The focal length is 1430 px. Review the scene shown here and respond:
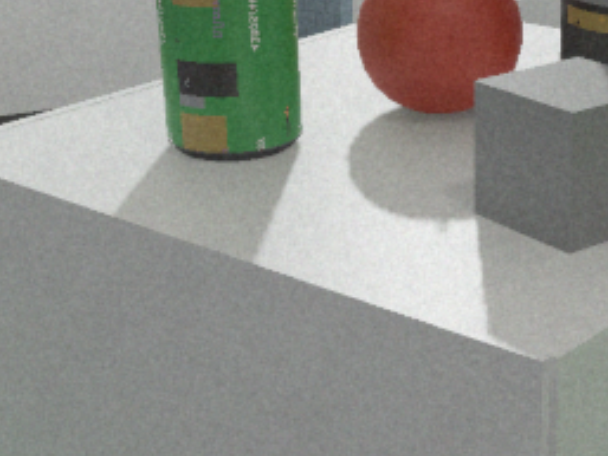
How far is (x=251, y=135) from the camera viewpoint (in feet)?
1.780

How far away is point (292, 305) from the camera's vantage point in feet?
1.471

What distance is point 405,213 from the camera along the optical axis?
49.0 centimetres

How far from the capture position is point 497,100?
463 mm

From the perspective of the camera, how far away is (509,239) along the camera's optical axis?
464 millimetres

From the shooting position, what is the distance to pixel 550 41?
2.308ft

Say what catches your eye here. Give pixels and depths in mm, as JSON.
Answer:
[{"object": "block", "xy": [576, 152], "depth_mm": 439}]

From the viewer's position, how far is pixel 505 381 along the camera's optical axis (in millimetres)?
395

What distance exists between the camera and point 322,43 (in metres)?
0.714

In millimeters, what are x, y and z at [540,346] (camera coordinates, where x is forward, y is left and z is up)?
(391, -65, -33)

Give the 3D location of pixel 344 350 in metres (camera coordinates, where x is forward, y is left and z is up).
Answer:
(0.438, -0.012, -0.038)
